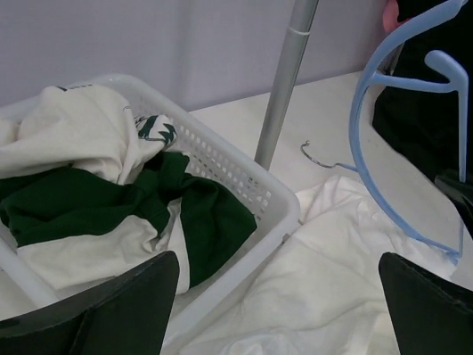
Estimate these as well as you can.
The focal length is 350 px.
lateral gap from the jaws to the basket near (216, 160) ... 9.1 centimetres left
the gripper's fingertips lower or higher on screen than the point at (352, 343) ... higher
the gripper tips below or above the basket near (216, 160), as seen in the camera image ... below
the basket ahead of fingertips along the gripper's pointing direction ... 27.0 centimetres
